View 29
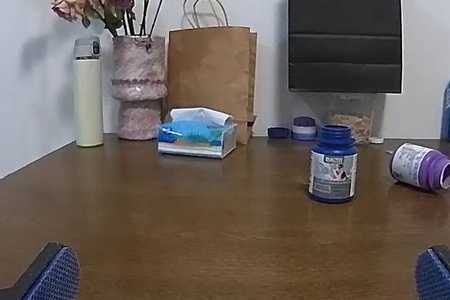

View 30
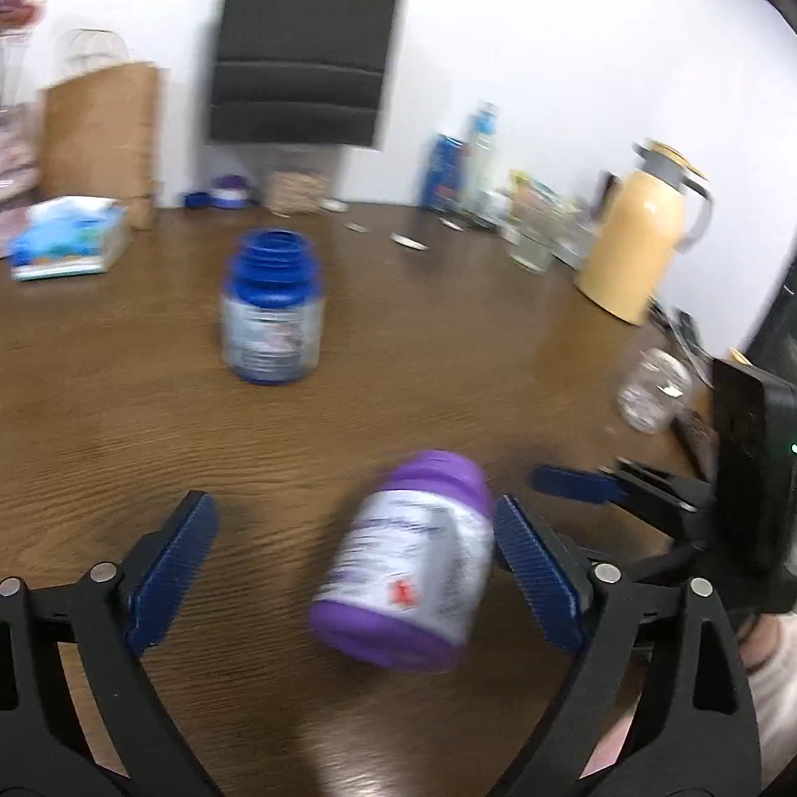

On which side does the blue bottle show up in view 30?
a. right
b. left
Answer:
b. left
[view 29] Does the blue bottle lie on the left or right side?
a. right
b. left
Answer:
a. right
